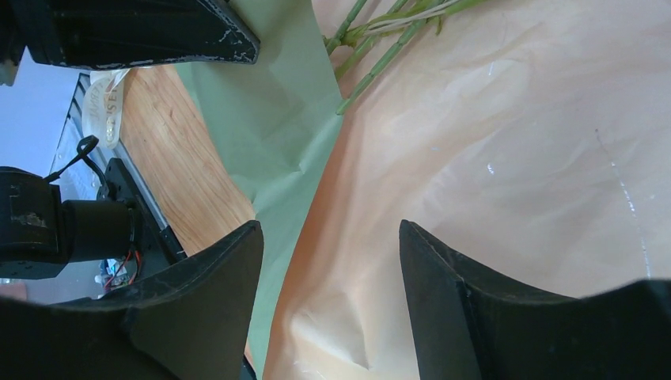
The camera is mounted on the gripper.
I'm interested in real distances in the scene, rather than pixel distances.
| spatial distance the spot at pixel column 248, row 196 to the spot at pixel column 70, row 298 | 41.1 centimetres |
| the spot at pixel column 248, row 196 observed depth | 26.3 centimetres |
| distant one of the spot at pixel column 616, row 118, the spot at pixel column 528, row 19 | The spot at pixel column 528, row 19 |
